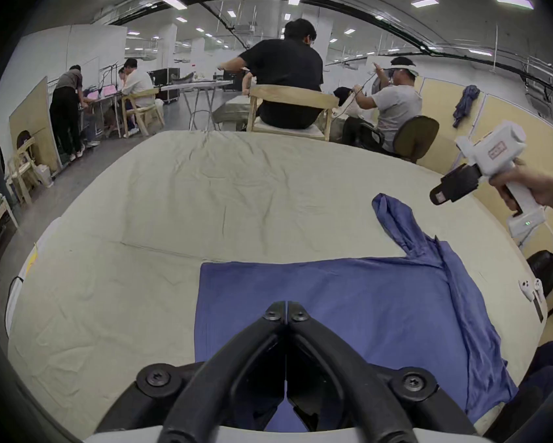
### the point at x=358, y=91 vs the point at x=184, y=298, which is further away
The point at x=358, y=91.

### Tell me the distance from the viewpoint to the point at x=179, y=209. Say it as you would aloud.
Thirty-five centimetres.

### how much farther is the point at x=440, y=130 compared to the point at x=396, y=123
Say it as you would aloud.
Twenty-five centimetres.

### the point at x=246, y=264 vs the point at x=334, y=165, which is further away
The point at x=334, y=165.

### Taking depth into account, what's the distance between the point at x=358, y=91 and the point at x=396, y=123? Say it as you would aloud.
Thirty-nine centimetres.

